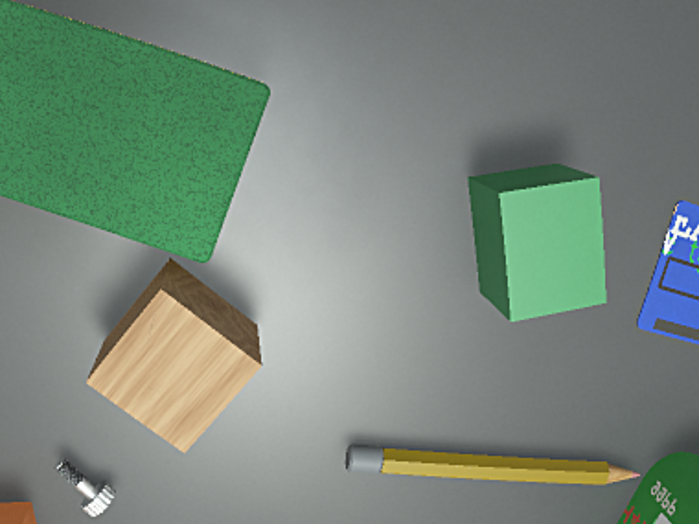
1. Which is the more faraway one, the pencil at column 481, row 466 or the block at column 177, row 357?
pencil
2. Find out if the sponge at column 103, row 129 is farther than 7in from the camera
Yes
3. How far is the bolt at column 87, row 488 from where the picture was taken (inches)? Digits only.
10.9
4. Length of the straight line joining the pencil at column 481, row 466 and the bolt at column 87, row 488 (inches)? Digits only.
6.0
5. What's the depth of the surface at column 236, row 87 in this frame (inches)? Digits only.
9.1
6. Is the surface at column 159, row 306 more in the foreground than the surface at column 383, row 133?
Yes
7. Checking: how far is the surface at column 223, row 63 from my camera right now (inches)? Digits only.
10.1
